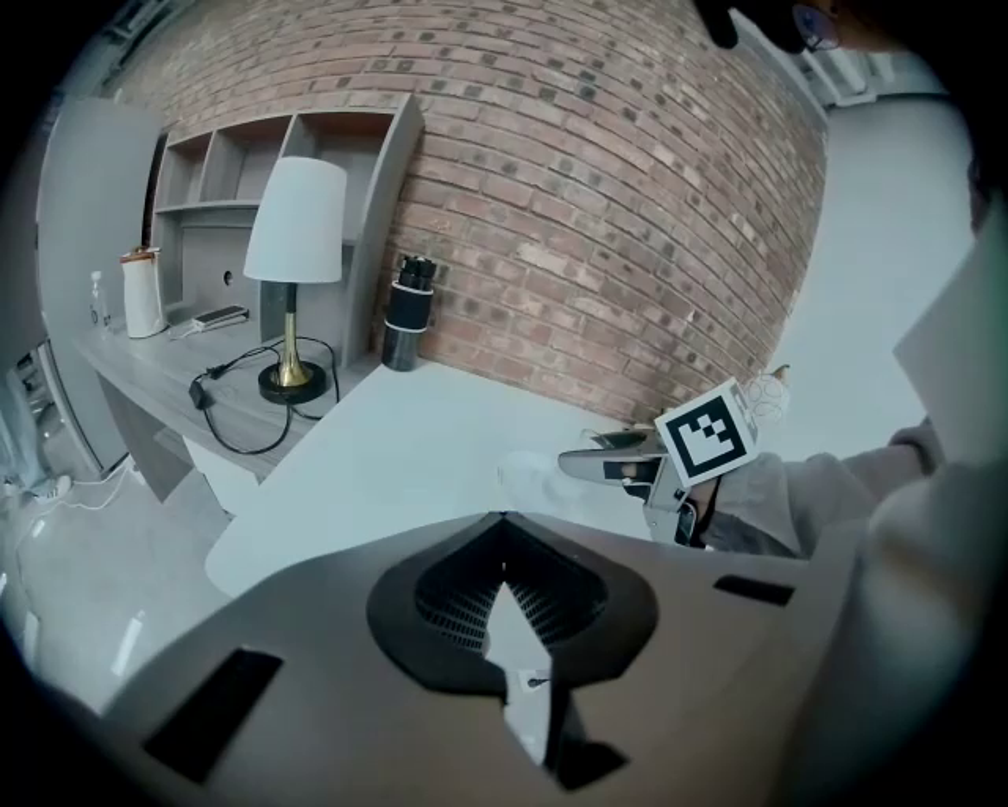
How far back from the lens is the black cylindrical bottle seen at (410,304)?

0.443 m

